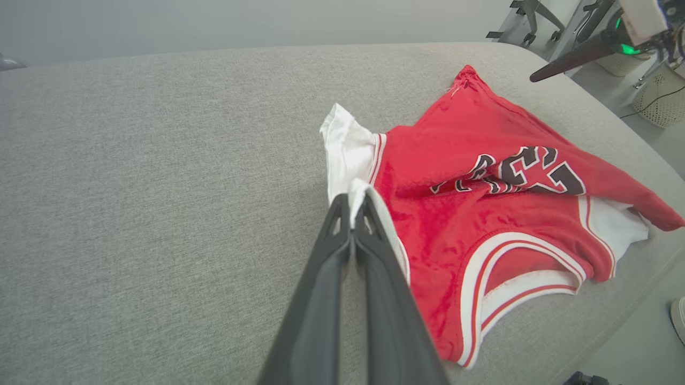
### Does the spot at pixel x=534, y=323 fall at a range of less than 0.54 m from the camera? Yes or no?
yes

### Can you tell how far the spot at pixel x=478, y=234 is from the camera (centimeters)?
approximately 24.1 cm

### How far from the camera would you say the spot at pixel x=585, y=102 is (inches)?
approximately 18.3 in

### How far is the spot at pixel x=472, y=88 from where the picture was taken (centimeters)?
approximately 37.3 cm

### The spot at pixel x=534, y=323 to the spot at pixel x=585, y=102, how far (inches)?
approximately 18.4 in

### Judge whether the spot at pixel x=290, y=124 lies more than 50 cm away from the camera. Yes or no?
no

